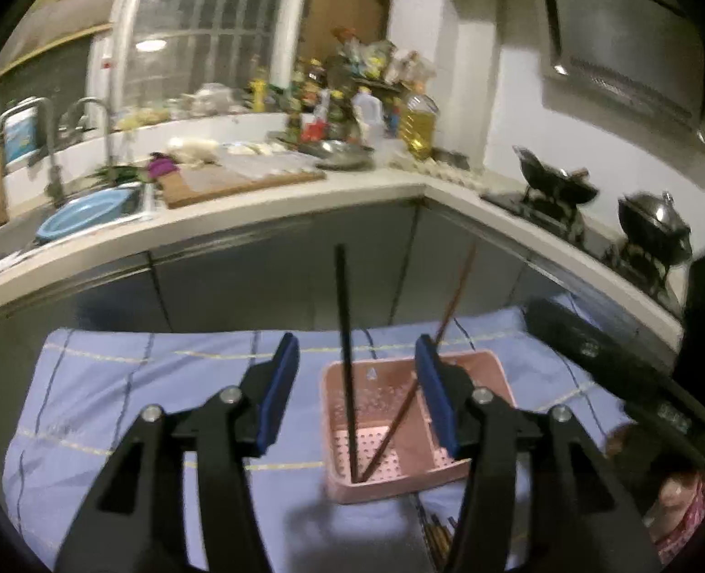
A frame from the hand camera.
Q1. Which of the spot at pixel column 214, row 216 and the spot at pixel column 189, row 447 is at the greater distance from the camera?
A1. The spot at pixel column 214, row 216 is further.

Q2. How far does the spot at pixel column 481, row 69 lie from the point of view of this shot (meters)?
A2. That's 0.821m.

Q3. Report the point-to-point distance between the spot at pixel column 214, row 216 and the spot at pixel column 481, row 69. Use meters.
A3. About 1.169m, straight-line.

Q4. Next, the distance between the spot at pixel column 171, row 271 and the spot at pixel column 473, row 175. Use meters.
A4. 1.016m or so.

Q5. Which sits further from the lens, the spot at pixel column 525, row 86 or the spot at pixel column 171, row 271?
A5. I think the spot at pixel column 525, row 86.

Q6. From this vantage point, how far off is the spot at pixel column 473, row 175 (meters)?
A6. 0.938m from the camera.

Q7. distance from camera to the spot at pixel column 317, row 52 (meters)?
A7. Around 0.854m.

